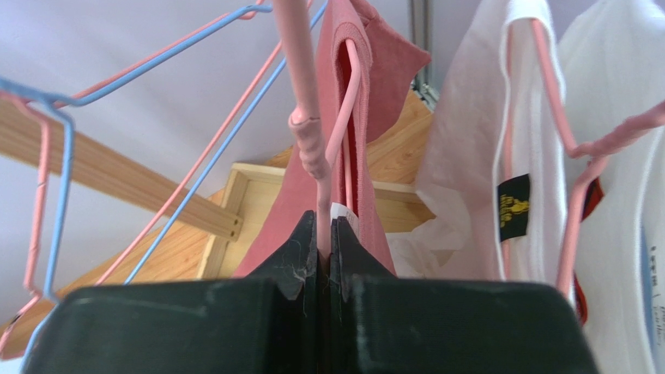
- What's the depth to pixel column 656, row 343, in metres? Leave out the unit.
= 0.179
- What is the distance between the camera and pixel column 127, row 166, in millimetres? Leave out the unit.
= 409
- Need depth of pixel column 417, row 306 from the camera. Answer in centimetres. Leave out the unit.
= 3.3
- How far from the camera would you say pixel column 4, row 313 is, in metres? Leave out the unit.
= 0.707
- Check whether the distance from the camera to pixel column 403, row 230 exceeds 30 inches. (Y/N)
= N
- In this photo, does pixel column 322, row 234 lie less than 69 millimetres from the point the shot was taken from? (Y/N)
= N
